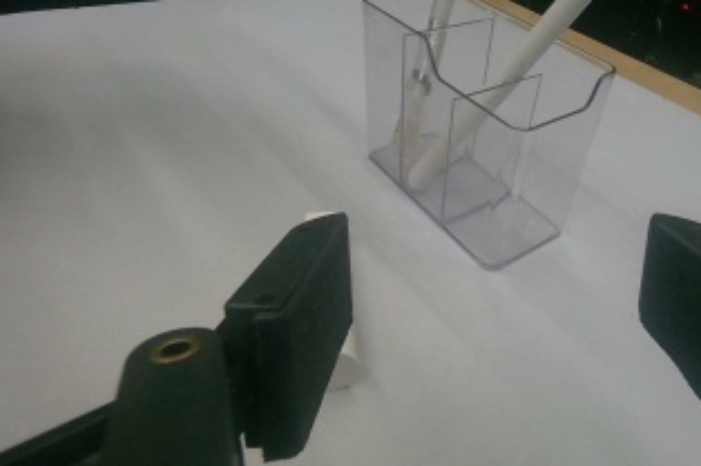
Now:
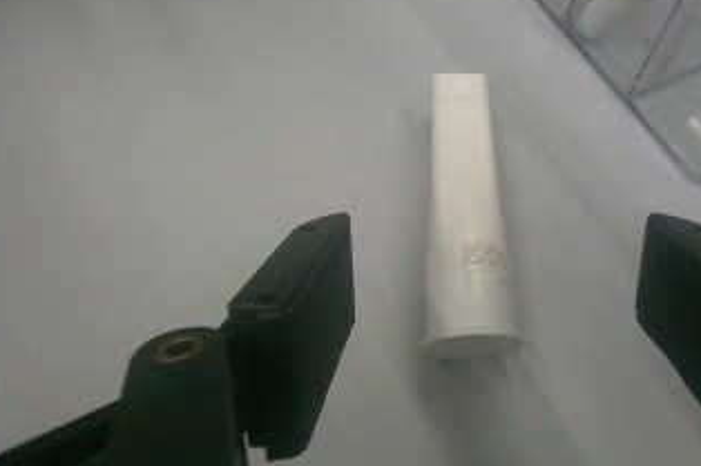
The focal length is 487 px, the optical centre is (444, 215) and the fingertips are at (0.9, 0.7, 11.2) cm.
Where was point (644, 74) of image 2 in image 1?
[452, 208]
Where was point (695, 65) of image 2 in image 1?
[486, 202]
